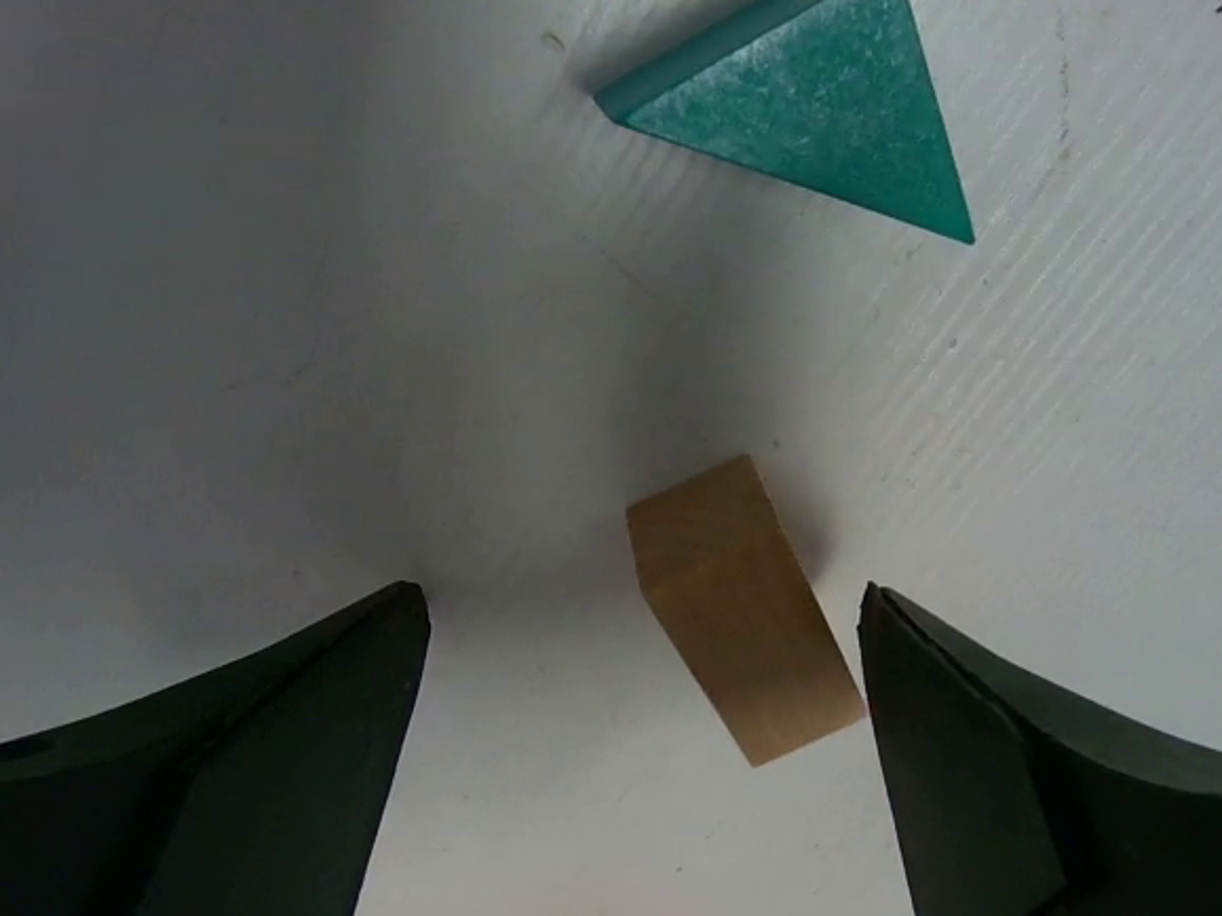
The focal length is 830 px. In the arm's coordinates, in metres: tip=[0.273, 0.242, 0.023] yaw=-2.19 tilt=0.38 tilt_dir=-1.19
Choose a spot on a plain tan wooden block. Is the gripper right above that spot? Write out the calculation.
Plain tan wooden block: at (724, 583)
Where the gripper would land: (632, 572)
Offset right in the image ≈ 0.011 m
Offset up in the image ≈ 0.014 m
Image right, in the arm's axes = (cos(yaw), sin(yaw)) = (cos(-2.19), sin(-2.19)) = (-0.580, -0.814)
Image up, in the arm's axes = (-sin(yaw), cos(yaw)) = (0.814, -0.580)
Move = offset right * image right + offset up * image up = 0.011 * (-0.580, -0.814) + 0.014 * (0.814, -0.580) = (0.005, -0.017) m
Goal = tip + move = (0.273, 0.242) + (0.005, -0.017) = (0.278, 0.225) m
Distance to move = sqrt(0.005^2 + (-0.017)^2) = 0.018 m
Lined up (within 0.02 m)? 0.018 < 0.02, so yes
